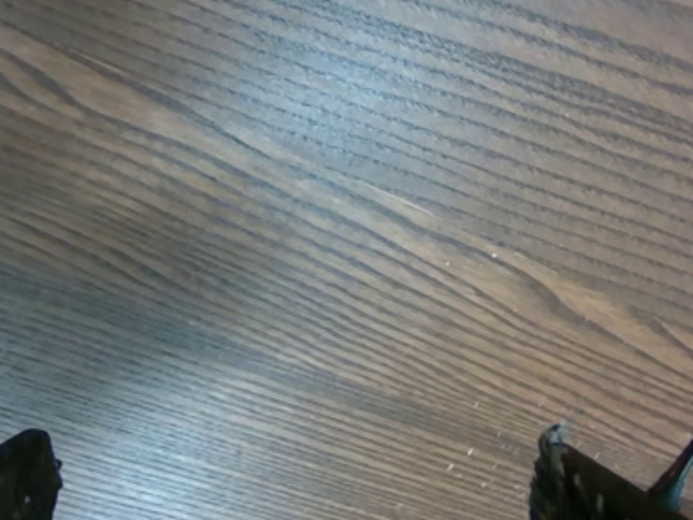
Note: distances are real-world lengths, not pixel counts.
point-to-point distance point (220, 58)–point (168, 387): 11.8 centimetres
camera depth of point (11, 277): 18.6 centimetres
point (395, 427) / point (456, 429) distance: 2.8 centimetres
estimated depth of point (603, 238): 24.3 centimetres
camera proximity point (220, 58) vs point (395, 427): point (220, 58)
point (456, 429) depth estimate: 25.0 centimetres
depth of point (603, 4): 21.6 centimetres
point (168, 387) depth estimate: 21.1 centimetres
